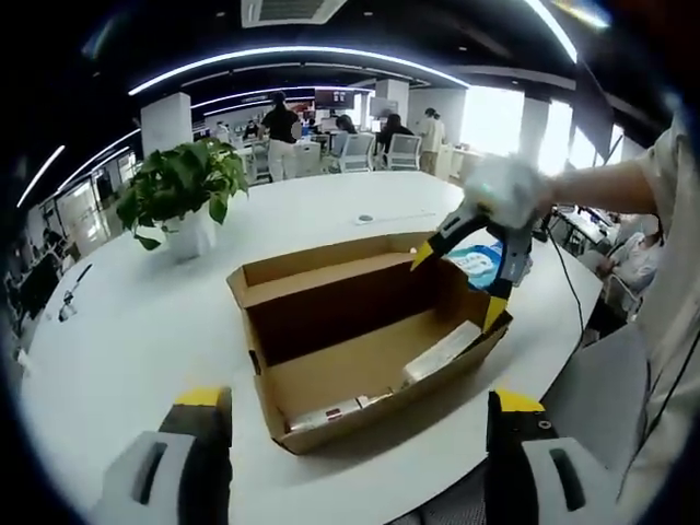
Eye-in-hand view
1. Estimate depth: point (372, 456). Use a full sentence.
Looking through the camera, point (372, 456) is about 19.9 cm away.
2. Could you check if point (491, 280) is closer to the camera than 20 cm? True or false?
False.
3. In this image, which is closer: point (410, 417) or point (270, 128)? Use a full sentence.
Between point (410, 417) and point (270, 128), the one closer to the camera is point (410, 417).
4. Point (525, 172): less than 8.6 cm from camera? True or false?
False.
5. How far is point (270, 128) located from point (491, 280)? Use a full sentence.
The distance from point (270, 128) to point (491, 280) is 274.5 cm.
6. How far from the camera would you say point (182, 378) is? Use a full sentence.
The camera's distance to point (182, 378) comes out to 24.0 cm.
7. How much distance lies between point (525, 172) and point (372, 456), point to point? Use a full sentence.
Taking depth into account, point (525, 172) and point (372, 456) are 33.5 cm apart.
